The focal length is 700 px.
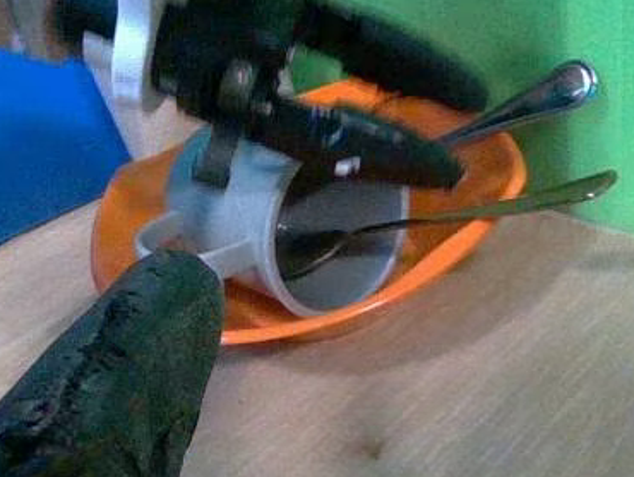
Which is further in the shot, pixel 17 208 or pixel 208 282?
pixel 17 208

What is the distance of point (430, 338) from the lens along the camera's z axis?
28.3 centimetres

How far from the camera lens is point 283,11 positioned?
230mm

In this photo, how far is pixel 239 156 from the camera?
27.4cm

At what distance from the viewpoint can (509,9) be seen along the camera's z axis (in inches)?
12.09

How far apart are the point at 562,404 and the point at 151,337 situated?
7.86 inches

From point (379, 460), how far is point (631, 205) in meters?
0.174

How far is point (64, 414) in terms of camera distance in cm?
6.5

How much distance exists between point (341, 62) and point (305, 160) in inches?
2.67

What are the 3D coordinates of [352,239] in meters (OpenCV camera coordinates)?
(0.017, 0.000, 0.324)

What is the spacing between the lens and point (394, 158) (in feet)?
0.775

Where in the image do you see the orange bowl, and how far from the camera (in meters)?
(446,189), 0.254 meters

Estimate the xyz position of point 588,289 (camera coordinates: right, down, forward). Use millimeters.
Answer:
(114, 21, 279)

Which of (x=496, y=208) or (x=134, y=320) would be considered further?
(x=496, y=208)

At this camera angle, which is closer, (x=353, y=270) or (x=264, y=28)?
(x=264, y=28)

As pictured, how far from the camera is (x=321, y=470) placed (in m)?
0.249

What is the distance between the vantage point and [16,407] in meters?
0.066

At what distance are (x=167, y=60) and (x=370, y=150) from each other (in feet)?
0.230
